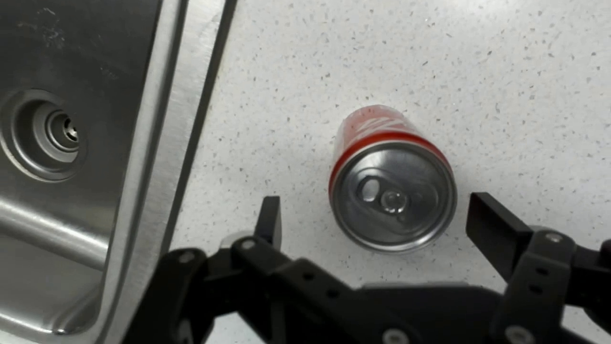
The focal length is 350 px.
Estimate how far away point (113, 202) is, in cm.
43.9
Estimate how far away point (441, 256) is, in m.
0.282
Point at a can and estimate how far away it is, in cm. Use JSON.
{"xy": [391, 180], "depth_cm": 15.6}
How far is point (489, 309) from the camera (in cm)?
8.8
